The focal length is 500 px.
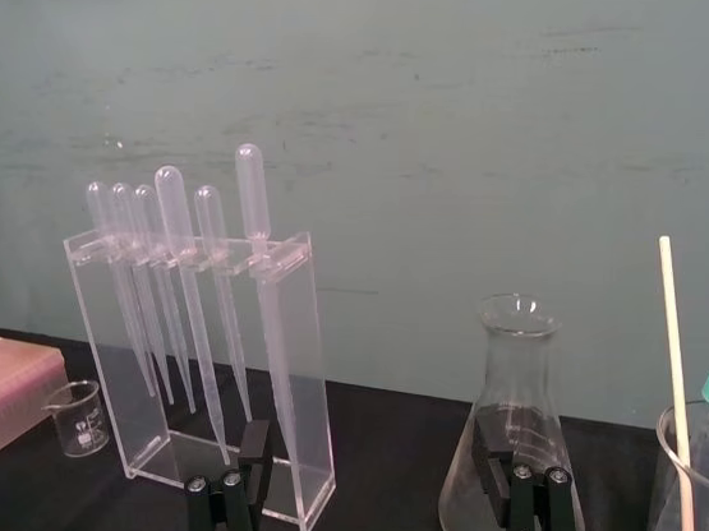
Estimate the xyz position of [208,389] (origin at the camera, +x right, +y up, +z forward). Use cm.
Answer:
(-9.4, -8.0, 32.2)

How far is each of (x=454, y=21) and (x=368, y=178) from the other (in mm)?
214

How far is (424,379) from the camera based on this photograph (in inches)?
29.34

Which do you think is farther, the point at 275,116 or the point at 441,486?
the point at 275,116

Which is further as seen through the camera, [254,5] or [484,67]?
[254,5]

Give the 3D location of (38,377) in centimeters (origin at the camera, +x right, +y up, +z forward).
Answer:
(-28.3, -10.0, 44.2)

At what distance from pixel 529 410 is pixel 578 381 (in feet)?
1.478

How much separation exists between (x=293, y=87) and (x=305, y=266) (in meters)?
0.442

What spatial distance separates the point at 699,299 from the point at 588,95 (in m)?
0.262

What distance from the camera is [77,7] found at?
2.414 ft

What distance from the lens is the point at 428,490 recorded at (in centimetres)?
34.4

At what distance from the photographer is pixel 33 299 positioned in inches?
40.58

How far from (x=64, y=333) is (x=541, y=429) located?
104.5 centimetres

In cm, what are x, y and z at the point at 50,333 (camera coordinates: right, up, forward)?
(-64.9, -14.6, 105.4)

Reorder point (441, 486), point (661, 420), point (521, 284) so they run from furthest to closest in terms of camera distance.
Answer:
point (521, 284), point (441, 486), point (661, 420)

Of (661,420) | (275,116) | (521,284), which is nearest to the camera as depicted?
(661,420)

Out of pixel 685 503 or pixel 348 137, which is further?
pixel 348 137

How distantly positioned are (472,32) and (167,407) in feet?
1.662

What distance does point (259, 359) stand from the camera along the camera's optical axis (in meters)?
0.749

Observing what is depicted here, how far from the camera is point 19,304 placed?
41.61 inches

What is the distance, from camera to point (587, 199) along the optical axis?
1.896 feet

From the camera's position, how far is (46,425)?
1.454ft

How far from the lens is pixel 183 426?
16.94 inches
